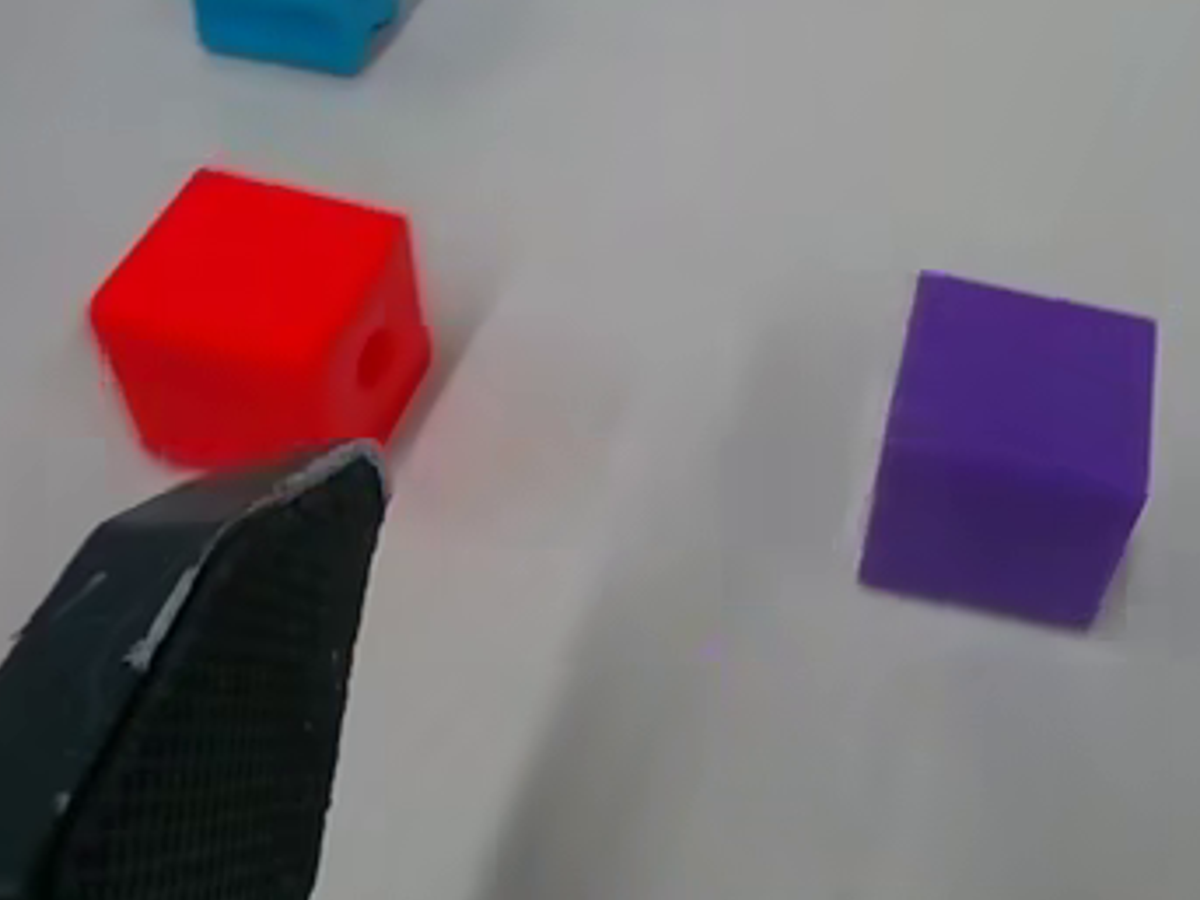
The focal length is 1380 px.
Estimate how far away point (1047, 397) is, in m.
0.150
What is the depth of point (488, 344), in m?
0.191
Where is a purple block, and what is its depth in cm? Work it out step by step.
Pixel: (1009, 446)
Edge pixels: (984, 609), (1049, 297)
Size in pixels = √((1049 - 984)² + (609 - 297)²) = 319 px
Actual size ≈ 3.7 cm
Depth = focal length · actual size / size in pixels = 1380 · 3.7 / 319 = 16.0 cm
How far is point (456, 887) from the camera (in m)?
0.139
